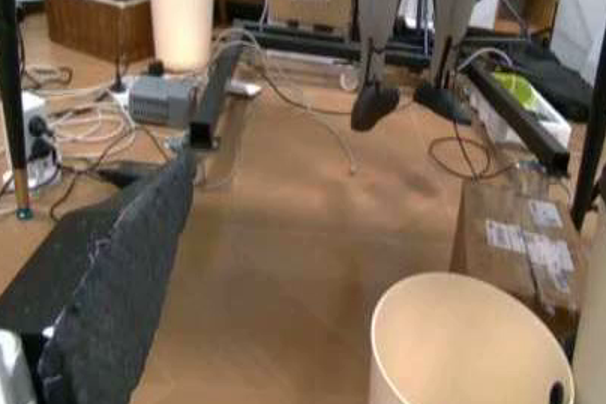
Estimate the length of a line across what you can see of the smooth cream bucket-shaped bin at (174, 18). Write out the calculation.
Real size ≈ 21.7 cm
Edges: (152, 18), (212, 18)
Apparent size = 212 - 152 = 60 px
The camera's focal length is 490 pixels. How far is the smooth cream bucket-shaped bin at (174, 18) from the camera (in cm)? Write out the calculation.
Distance from the camera = focal length * real size / apparent size = 490 * 21.7 / 60 = 177.2 cm
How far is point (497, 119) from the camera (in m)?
1.70
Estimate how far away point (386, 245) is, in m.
1.18
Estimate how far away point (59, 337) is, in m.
0.07
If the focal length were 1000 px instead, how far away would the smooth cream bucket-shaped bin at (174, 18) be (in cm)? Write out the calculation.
Distance from the camera = focal length * real size / apparent size = 1000 * 21.7 / 60 = 361.7 cm
